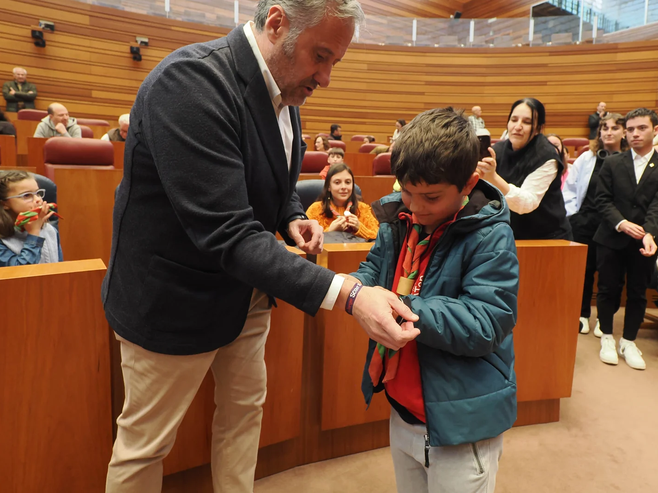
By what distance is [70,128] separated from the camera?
16.0 ft

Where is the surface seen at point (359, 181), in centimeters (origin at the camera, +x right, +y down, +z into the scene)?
(24, -49, 362)

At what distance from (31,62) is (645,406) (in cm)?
847

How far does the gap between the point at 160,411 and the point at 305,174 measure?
2.93m

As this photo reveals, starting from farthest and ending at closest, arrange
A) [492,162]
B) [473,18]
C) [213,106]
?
[473,18]
[492,162]
[213,106]

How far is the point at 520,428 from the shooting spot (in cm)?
177

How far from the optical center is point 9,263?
1.65 metres

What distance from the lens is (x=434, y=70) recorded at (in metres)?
8.99

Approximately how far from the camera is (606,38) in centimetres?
800

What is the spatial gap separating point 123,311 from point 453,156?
2.10ft

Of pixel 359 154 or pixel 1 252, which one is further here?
pixel 359 154

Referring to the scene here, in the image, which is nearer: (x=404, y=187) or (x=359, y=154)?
(x=404, y=187)

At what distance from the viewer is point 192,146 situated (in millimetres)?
755

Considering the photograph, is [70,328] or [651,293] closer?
[70,328]

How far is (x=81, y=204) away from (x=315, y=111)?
6.82 m

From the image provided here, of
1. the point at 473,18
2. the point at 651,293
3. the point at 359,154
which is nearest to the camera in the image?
the point at 651,293

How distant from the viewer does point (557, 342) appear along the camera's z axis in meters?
1.72

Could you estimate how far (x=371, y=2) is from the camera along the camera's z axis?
31.9 feet

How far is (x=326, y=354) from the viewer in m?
1.49

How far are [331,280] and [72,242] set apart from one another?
2.28m

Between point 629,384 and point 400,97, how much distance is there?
784 cm

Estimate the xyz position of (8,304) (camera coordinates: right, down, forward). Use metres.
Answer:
(-0.61, 0.11, 0.99)

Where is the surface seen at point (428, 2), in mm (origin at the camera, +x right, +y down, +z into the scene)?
(2240, -5458, 10628)
